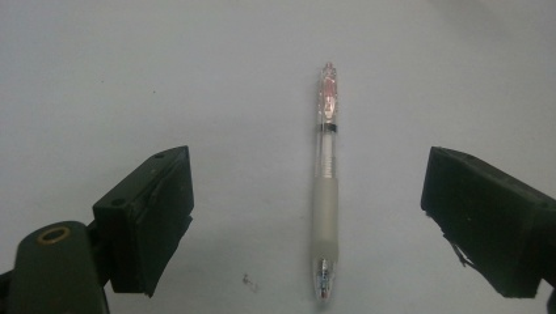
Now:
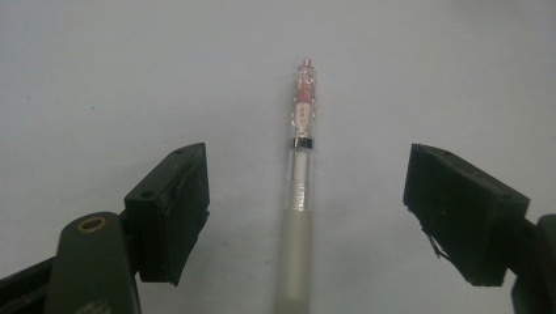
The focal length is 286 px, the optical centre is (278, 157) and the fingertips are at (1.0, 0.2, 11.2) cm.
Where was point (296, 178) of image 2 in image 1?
[325, 155]
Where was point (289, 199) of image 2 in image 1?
[318, 171]
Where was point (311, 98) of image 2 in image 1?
[335, 93]
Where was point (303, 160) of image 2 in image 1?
[329, 141]
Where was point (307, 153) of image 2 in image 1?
[332, 136]
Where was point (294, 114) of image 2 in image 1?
[320, 105]
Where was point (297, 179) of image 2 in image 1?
[325, 156]
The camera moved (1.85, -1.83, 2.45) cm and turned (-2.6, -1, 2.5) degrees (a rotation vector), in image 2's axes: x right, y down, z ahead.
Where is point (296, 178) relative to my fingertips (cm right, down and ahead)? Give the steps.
Same point in image 1: (325, 155)
Lens distortion: small
Without the rotation = (325, 155) rotated by (2.6, 1, -2.5) degrees = (330, 140)
Shift in y = 140 - 178 = -38 px
Pixels from centre = 140 - 157 = -17 px
Depth = (focal length * move down - pixels from centre * move ahead) / shift = (286 * (-1.83) - (-17) * 2.45) / (-38) = (-523.38 - (-41.65)) / (-38) = -481.73 / (-38) = 12.7 cm
Right of the camera = (x - centre x) * depth / focal length = (296 - 278) * 12.7 / 286 = 0.8 cm
Down from the camera = (y - centre y) * depth / focal length = (178 - 157) * 12.7 / 286 = 0.9 cm
Offset = (right, down, depth) - fingertips = (0.8, 0.9, 12.7) - (1.0, 0.2, 11.2) = (-0.2, 0.7, 1.5) cm
Between the fingers? maybe
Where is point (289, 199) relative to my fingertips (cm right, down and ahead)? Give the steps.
Same point in image 1: (318, 171)
Lens distortion: small
Without the rotation = (318, 171) rotated by (2.6, 1, -2.5) degrees = (323, 156)
Shift in y = 156 - 199 = -43 px
Pixels from centre = 156 - 157 = -1 px
Depth = (focal length * move down - pixels from centre * move ahead) / shift = (286 * (-1.83) - (-1) * 2.45) / (-43) = (-523.38 - (-2.45)) / (-43) = -520.93 / (-43) = 12.1 cm
Right of the camera = (x - centre x) * depth / focal length = (289 - 278) * 12.1 / 286 = 0.5 cm
Down from the camera = (y - centre y) * depth / focal length = (199 - 157) * 12.1 / 286 = 1.8 cm
Offset = (right, down, depth) - fingertips = (0.5, 1.8, 12.1) - (1.0, 0.2, 11.2) = (-0.5, 1.6, 0.9) cm
Between the fingers? no
